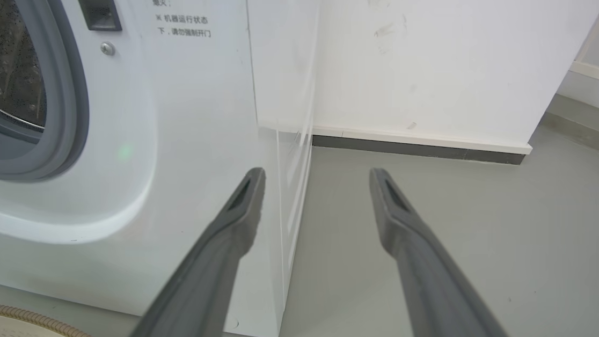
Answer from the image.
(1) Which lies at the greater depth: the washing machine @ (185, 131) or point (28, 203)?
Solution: point (28, 203)
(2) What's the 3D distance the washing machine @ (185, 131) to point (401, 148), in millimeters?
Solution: 775 millimeters
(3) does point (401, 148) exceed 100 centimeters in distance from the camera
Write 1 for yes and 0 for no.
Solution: 0
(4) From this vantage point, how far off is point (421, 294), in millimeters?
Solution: 65 millimeters
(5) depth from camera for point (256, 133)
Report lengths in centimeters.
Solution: 18.1 centimeters
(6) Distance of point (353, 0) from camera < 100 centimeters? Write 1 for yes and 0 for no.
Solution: 1
